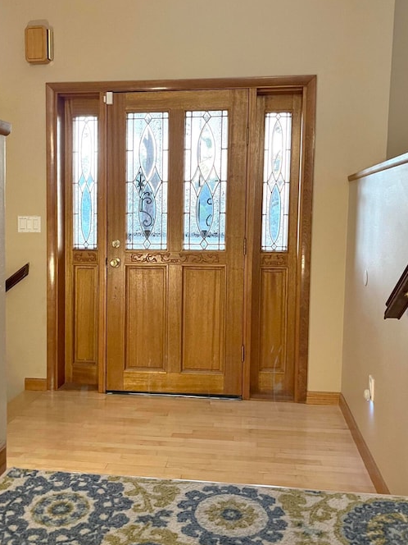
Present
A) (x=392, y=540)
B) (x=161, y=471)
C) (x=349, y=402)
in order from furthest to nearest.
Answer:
(x=349, y=402) > (x=161, y=471) > (x=392, y=540)

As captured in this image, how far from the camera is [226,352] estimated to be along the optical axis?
3.76 meters

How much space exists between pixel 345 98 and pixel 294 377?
73.6 inches

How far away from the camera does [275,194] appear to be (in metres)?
3.72

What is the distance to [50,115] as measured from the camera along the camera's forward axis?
367 cm

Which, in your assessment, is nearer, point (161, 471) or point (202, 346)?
point (161, 471)

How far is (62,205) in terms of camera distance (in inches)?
151

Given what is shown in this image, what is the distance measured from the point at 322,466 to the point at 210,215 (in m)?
1.74

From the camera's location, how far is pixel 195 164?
12.1 ft

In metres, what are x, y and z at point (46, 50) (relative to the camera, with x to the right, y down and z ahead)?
(-1.05, -1.48, 3.58)

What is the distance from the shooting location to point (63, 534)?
1365 millimetres

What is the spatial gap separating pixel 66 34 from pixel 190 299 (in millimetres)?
1968

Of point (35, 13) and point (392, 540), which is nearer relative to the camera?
point (392, 540)

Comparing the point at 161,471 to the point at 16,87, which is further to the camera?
the point at 16,87

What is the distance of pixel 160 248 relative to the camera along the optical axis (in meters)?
3.75

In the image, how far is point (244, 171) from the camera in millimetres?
3641

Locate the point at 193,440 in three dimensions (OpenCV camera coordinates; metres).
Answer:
(-0.06, 0.94, 3.05)

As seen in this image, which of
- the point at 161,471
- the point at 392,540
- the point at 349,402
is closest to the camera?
the point at 392,540

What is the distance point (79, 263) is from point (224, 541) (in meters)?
2.82

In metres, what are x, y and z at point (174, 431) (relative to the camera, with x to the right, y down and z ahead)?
(-0.18, 0.92, 3.18)

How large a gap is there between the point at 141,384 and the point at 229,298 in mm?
875

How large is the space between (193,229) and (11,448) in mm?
1770

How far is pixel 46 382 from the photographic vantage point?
3.82m
